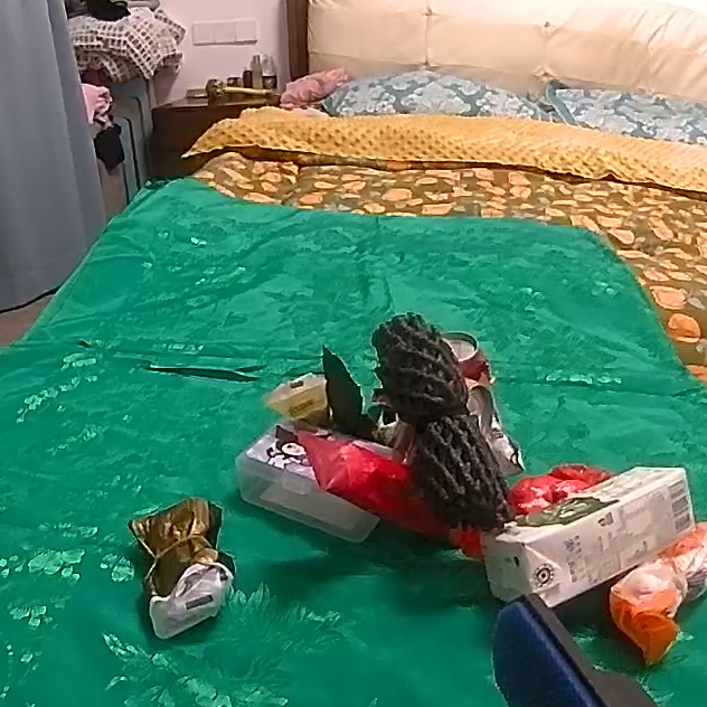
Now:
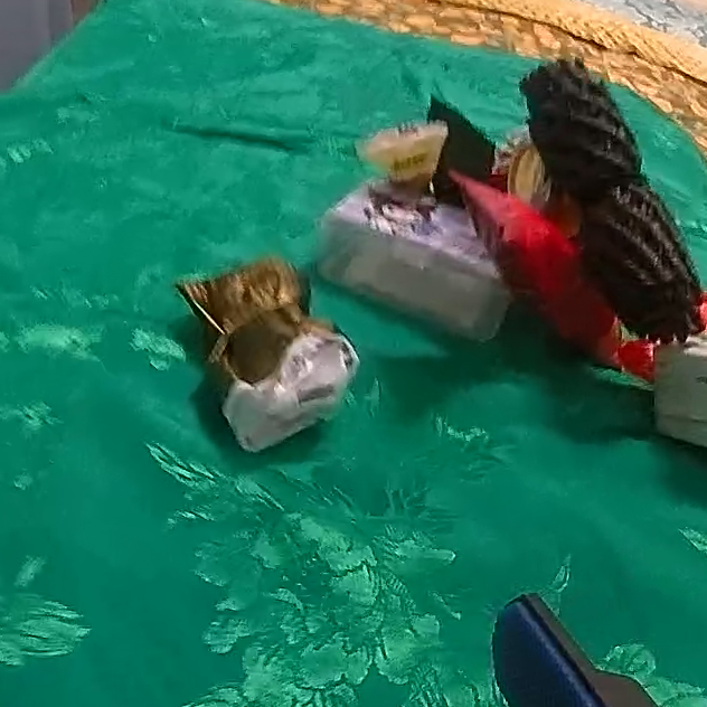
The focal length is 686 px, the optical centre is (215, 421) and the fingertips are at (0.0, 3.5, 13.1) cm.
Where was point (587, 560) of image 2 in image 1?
[391, 702]
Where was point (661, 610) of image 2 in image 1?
out of view
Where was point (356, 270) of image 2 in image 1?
[268, 495]
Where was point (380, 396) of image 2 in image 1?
[263, 594]
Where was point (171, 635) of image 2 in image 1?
out of view
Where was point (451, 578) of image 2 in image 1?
out of view
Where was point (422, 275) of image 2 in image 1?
[306, 498]
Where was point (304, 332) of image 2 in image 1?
[197, 560]
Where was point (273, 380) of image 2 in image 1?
[173, 594]
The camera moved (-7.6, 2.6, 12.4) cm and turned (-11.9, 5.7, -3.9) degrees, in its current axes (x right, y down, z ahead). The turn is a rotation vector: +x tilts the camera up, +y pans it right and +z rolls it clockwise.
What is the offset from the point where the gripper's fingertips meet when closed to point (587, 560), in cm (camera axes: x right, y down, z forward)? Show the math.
Same point in image 1: (391, 702)
Lens distortion: too large to triangulate
Depth ≈ 19.7 cm
Right of the camera ≈ 12.1 cm
Down from the camera ≈ 4.5 cm
Offset = (right, down, depth) − fingertips = (12.1, 4.5, 19.7) − (0.0, 3.5, 13.1) = (12.1, 1.0, 6.6) cm
If I closed now, would that point be between the fingertips? no
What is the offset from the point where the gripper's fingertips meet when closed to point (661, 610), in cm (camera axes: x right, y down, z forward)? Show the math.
Same point in image 1: out of view, so can't triangulate
Depth ≈ 18.2 cm
Right of the camera ≈ 14.5 cm
Down from the camera ≈ 6.1 cm
Offset = (right, down, depth) − fingertips = (14.5, 6.1, 18.2) − (0.0, 3.5, 13.1) = (14.5, 2.6, 5.1) cm
If I closed now, would that point be between the fingertips? no
